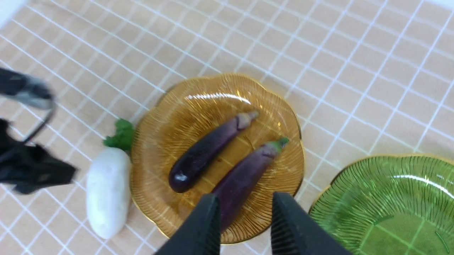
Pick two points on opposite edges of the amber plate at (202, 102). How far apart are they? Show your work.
Actual size ≈ 24.1 cm
Edges: (131, 153), (303, 163)
Apparent size = √((303 − 131)² + (163 − 153)²) = 172 px
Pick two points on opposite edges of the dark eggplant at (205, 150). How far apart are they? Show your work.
Actual size ≈ 14.6 cm
Edges: (171, 187), (242, 112)
Apparent size = √((242 − 171)² + (187 − 112)²) = 103 px
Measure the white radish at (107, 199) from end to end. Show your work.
Actual size ≈ 12.5 cm
Edges: (107, 238), (109, 147)
Apparent size = √((109 − 107)² + (238 − 147)²) = 91 px
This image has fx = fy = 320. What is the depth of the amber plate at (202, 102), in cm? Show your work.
Depth = focal length × actual size / apparent size = 320 × 24.1 / 172 = 44.8 cm
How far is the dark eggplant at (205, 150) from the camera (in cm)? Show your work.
Depth = focal length × actual size / apparent size = 320 × 14.6 / 103 = 45.4 cm
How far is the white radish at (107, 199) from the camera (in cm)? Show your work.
Depth = focal length × actual size / apparent size = 320 × 12.5 / 91 = 44.0 cm
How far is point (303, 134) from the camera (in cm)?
46.8
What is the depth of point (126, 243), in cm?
45.2
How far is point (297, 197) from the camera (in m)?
0.44
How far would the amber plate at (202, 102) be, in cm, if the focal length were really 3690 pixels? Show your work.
Depth = focal length × actual size / apparent size = 3690 × 24.1 / 172 = 517.0 cm
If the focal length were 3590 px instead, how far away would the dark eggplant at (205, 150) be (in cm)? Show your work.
Depth = focal length × actual size / apparent size = 3590 × 14.6 / 103 = 508.9 cm
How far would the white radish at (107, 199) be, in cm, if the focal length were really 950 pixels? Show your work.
Depth = focal length × actual size / apparent size = 950 × 12.5 / 91 = 130.5 cm
